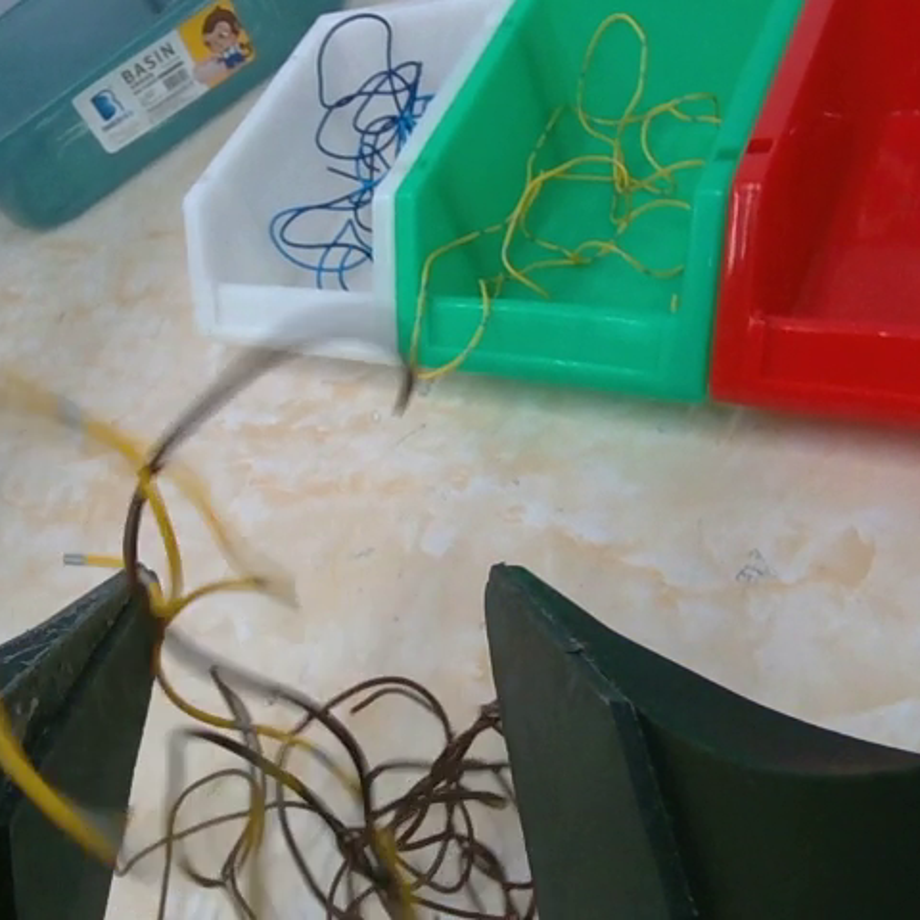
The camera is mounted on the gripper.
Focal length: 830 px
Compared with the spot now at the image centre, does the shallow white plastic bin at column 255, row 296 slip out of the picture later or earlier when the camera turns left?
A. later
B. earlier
A
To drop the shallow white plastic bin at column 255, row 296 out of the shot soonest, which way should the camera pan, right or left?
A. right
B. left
A
